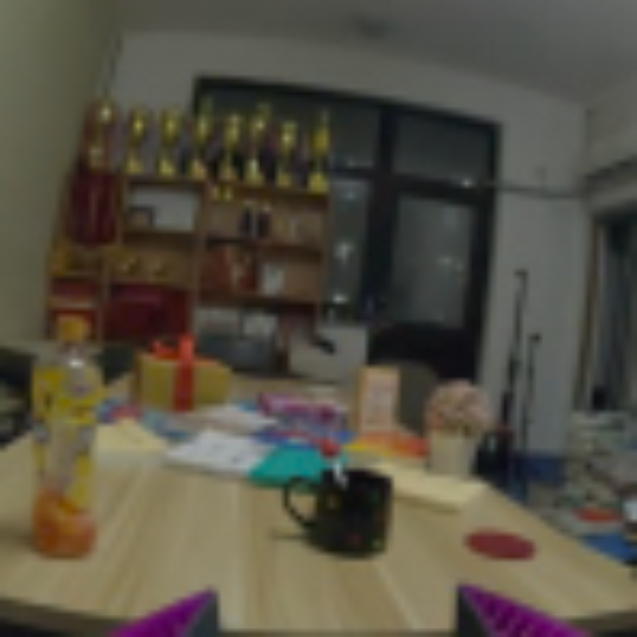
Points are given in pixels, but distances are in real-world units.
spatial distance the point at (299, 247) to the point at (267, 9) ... 5.5 ft
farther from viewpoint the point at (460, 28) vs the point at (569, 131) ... the point at (569, 131)
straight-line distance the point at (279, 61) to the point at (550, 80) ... 6.6 ft
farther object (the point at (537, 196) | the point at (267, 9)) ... the point at (537, 196)
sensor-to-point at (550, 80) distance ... 12.4 ft
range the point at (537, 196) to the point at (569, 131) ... 2.2 ft
